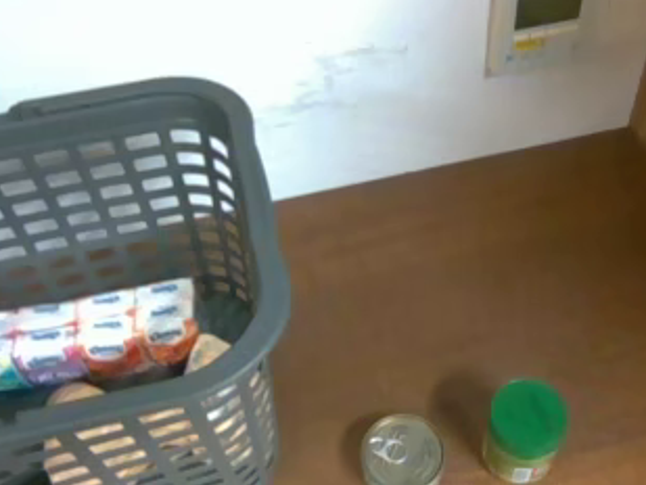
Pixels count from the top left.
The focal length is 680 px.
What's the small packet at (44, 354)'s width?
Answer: 5.2 cm
